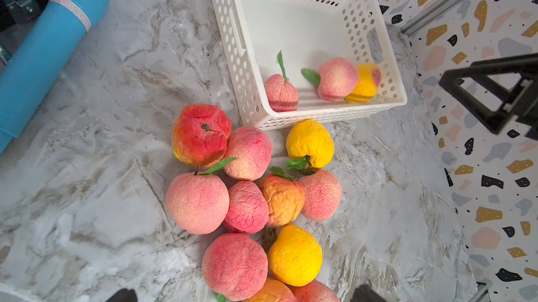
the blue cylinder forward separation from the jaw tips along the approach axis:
6.6 inches
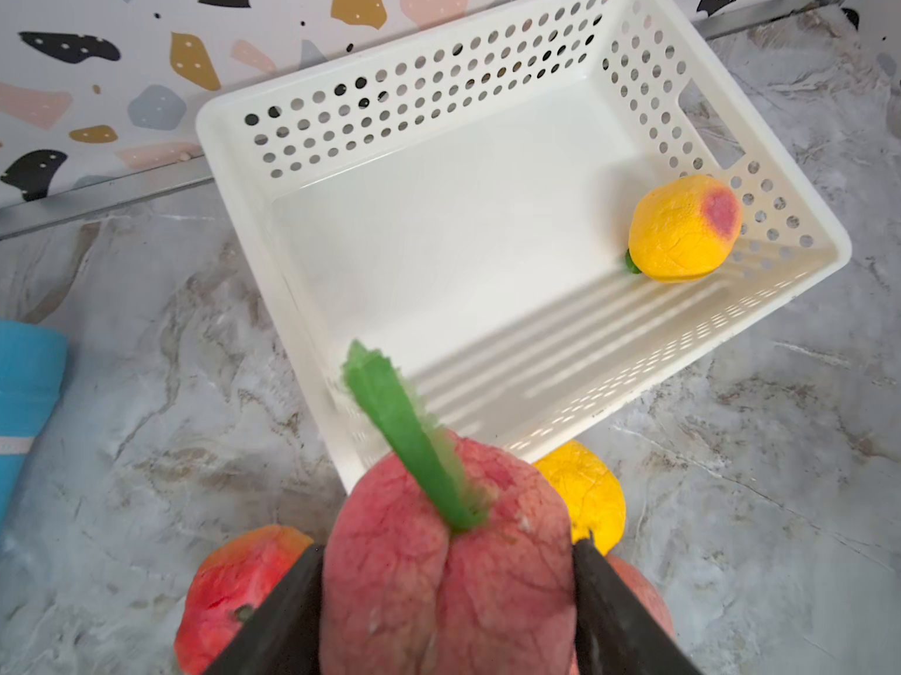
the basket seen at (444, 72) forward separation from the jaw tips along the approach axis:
10.4 inches
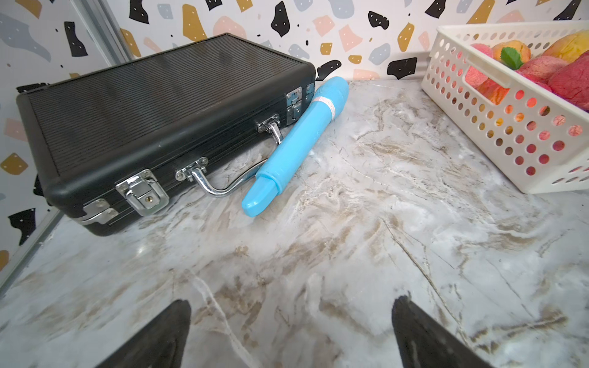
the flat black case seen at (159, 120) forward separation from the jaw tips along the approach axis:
5.5 inches
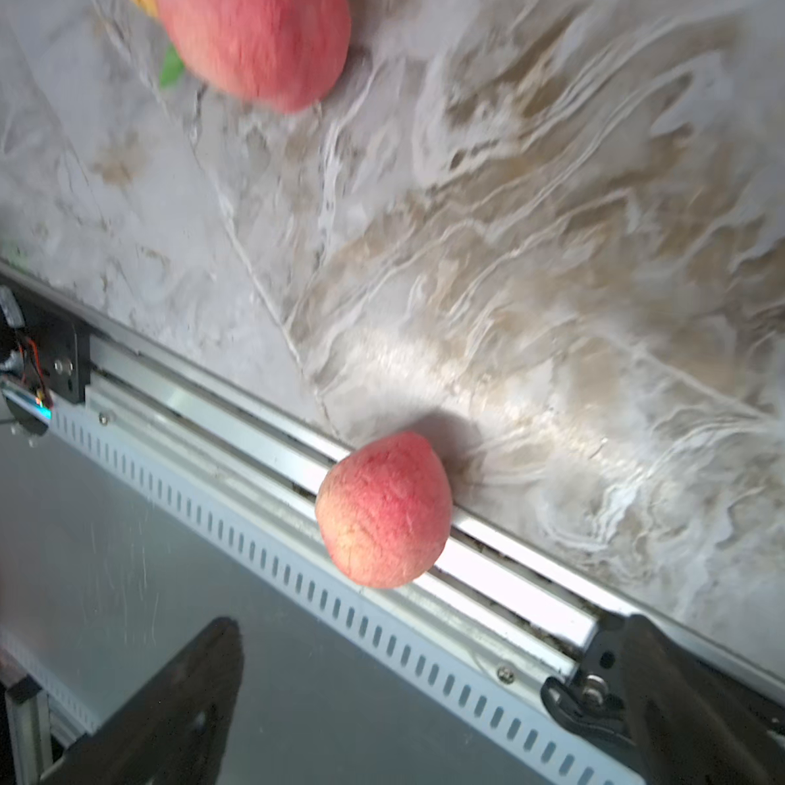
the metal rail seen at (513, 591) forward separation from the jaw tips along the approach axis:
4.4 inches
